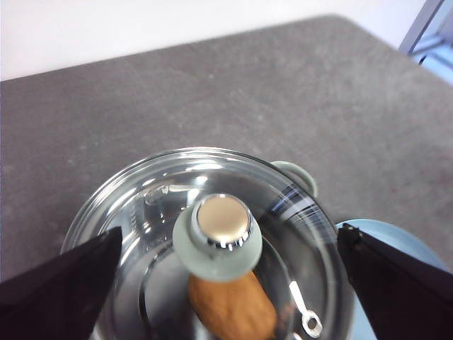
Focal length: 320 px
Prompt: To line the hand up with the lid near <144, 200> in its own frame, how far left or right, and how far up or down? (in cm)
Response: To center the lid near <144, 200> on the tool axis, the gripper moves 8.8 centimetres to the left and 7.0 centimetres down.

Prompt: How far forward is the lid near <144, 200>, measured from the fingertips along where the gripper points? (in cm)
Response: 17.8 centimetres forward.

